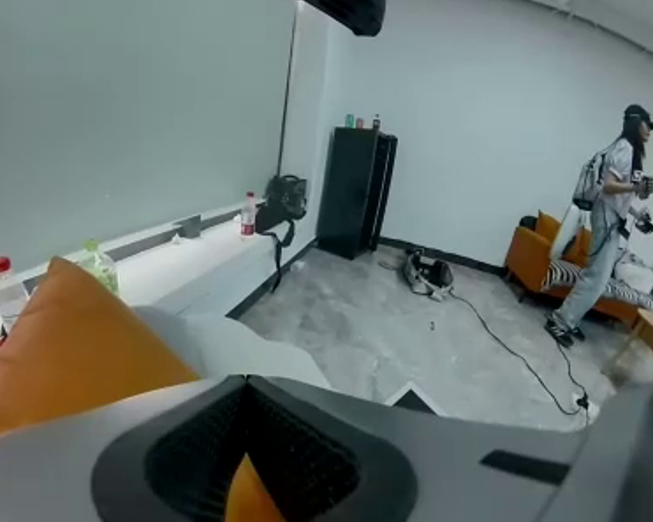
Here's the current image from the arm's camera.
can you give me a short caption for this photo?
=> A person in a cap walks past a sofa in a room with a concrete-look floor.
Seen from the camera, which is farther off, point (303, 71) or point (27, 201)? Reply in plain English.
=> Comparing point (303, 71) with point (27, 201), the object at greater depth is point (303, 71).
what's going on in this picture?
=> It's a wide view of a pale-walled room with gripper parts in the foreground, bottles and a black bag on a ledge, a bag and cable on the floor, and someone wearing a backpack on the right.
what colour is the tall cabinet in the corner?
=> black
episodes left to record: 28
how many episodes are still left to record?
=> 28 episodes
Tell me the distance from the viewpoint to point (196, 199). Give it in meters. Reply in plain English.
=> Looking through the camera, point (196, 199) is about 0.97 meters away.
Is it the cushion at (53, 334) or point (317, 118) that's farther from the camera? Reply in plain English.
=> Out of the cushion at (53, 334) and point (317, 118), the one further from the camera is point (317, 118).
